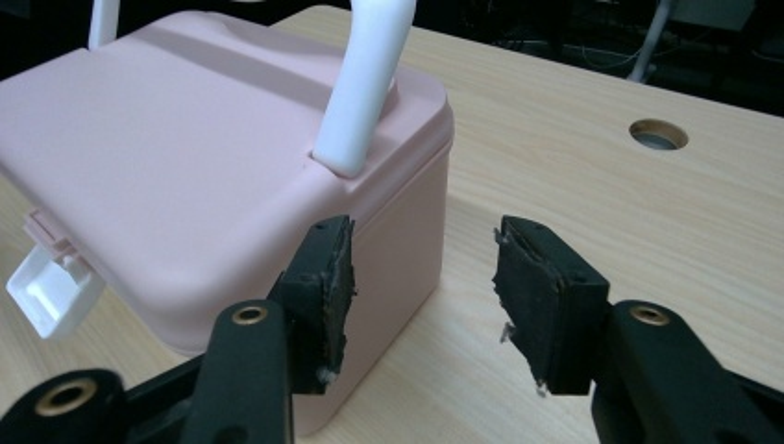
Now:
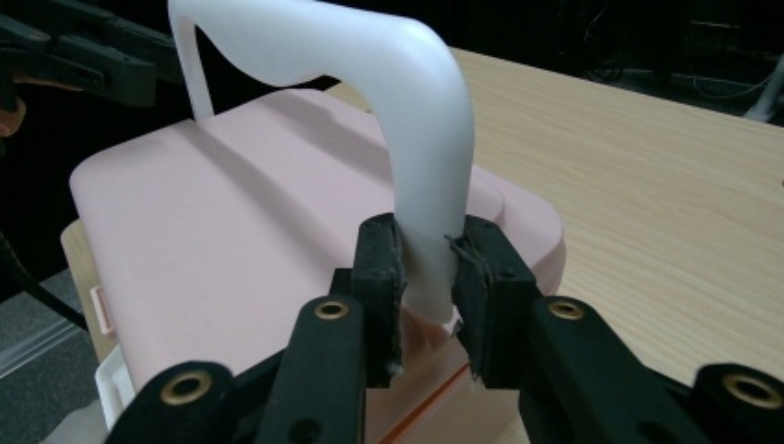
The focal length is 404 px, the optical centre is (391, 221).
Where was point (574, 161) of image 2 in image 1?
[457, 117]
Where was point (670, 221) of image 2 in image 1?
[538, 166]
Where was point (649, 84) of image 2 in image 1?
[546, 54]
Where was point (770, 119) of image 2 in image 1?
[642, 86]
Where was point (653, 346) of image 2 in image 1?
hidden
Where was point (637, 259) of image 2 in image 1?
[508, 203]
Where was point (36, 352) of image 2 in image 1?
out of view
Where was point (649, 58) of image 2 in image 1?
[545, 29]
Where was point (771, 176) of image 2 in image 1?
[621, 123]
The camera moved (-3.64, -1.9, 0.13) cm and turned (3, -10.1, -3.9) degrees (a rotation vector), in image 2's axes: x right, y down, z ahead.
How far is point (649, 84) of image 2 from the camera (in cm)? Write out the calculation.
Match in image 1: (546, 54)
Lens distortion: small
With the camera's turn undone = (546, 54) rotated by (-3, 10.1, 3.9) degrees = (642, 78)
Disparity in x = 642 - 649 = -7 px, too small to triangulate
Depth ≈ 166.6 cm
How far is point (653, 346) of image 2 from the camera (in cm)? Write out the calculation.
Match in image 1: hidden, so can't triangulate
Depth ≈ 26.0 cm
